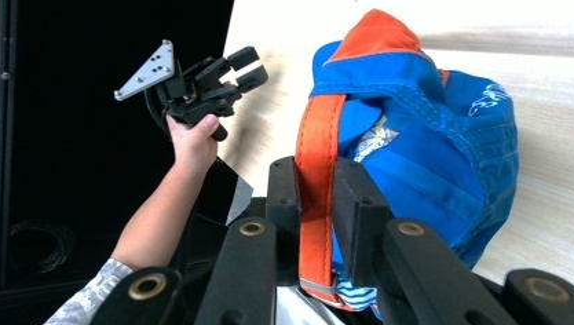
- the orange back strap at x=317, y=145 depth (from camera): 10.9 cm
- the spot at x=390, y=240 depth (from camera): 6.8 cm
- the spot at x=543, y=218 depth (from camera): 17.7 cm
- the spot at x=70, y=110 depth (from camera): 103.1 cm
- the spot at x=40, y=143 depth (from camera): 101.8 cm
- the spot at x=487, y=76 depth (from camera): 20.5 cm
